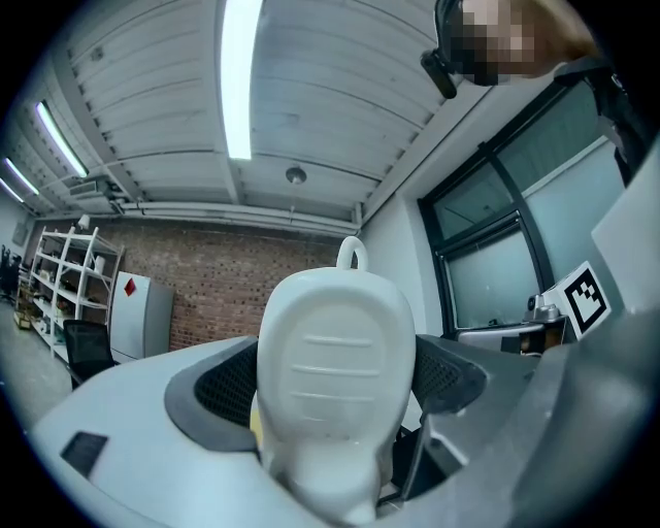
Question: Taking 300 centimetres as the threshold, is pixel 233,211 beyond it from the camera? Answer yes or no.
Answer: No

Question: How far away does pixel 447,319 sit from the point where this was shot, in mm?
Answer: 1205 millimetres

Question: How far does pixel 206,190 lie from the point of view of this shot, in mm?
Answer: 1716 millimetres

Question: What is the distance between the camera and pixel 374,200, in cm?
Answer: 194.1 centimetres

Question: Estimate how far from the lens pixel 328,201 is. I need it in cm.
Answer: 216.5 centimetres

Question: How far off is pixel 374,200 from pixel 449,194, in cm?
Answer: 91.6 centimetres

